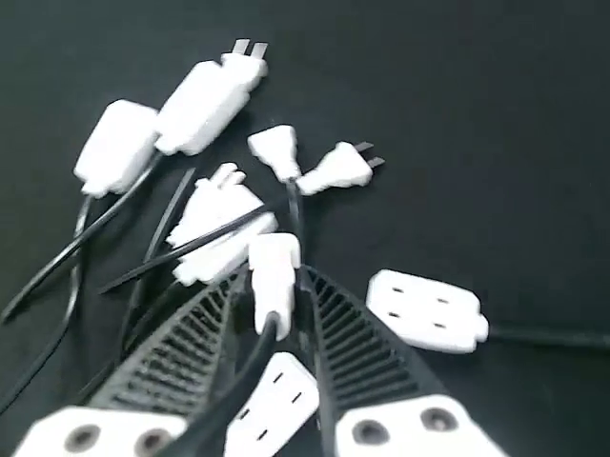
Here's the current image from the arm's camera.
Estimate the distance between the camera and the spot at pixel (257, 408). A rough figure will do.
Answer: 194 millimetres
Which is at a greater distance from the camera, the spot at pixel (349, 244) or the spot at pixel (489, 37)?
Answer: the spot at pixel (489, 37)
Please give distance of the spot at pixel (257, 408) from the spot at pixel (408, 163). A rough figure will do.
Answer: 152 millimetres
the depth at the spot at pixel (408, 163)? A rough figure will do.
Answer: 248 millimetres
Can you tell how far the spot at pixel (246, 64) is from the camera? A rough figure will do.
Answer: 273 millimetres
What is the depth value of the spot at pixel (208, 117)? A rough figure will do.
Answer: 248 millimetres
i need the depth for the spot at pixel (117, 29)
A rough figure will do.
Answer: 304 millimetres
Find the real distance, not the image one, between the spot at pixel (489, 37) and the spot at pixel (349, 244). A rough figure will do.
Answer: 164 millimetres
